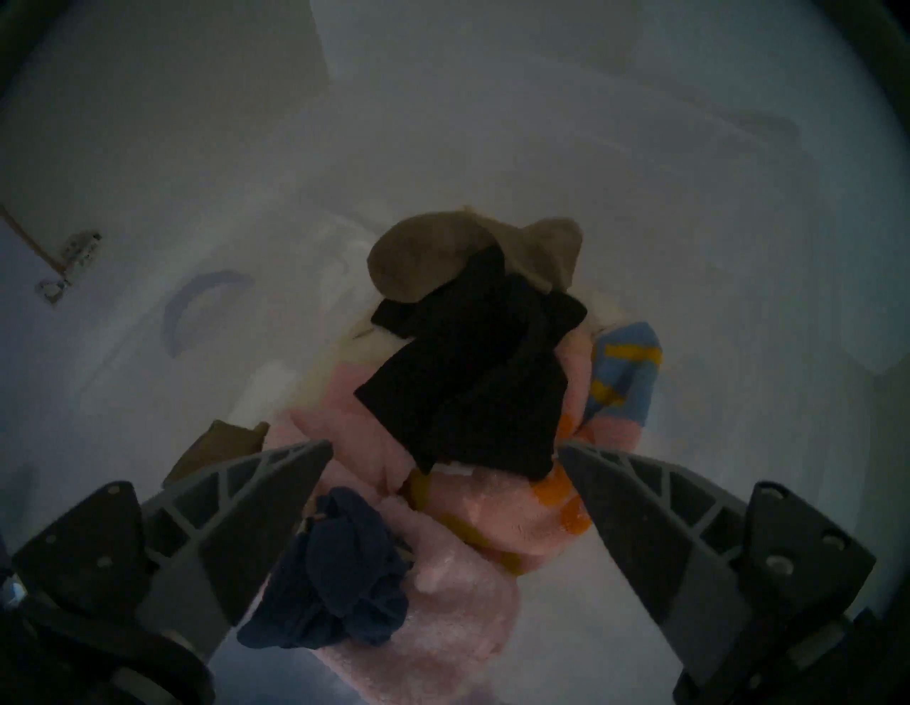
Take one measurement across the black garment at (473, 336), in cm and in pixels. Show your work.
Real size ≈ 15.6 cm
Edge pixels: (446, 459), (494, 246)
Size in pixels = √((494 − 446)² + (459 − 246)²) = 218 px
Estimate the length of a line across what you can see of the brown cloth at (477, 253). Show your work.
Real size ≈ 17.5 cm
Edge pixels: (367, 261), (581, 246)
Size in pixels = √((581 − 367)² + (261 − 246)²) = 215 px
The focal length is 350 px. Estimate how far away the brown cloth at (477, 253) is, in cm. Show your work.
Depth = focal length × real size ÷ size in pixels = 350 × 17.5 ÷ 215 = 28.5 cm
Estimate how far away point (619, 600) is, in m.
0.24
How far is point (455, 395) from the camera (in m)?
0.22
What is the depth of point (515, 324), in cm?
22.3
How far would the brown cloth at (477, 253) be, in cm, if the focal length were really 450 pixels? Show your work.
Depth = focal length × real size ÷ size in pixels = 450 × 17.5 ÷ 215 = 36.6 cm
